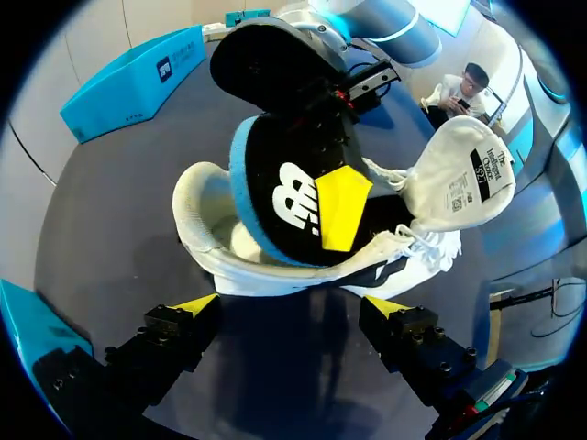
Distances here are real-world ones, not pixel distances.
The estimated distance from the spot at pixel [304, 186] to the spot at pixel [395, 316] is 0.076 m.
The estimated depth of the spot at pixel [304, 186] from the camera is 0.090 m.
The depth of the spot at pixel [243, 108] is 0.287 m.
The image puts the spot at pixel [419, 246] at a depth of 0.116 m.
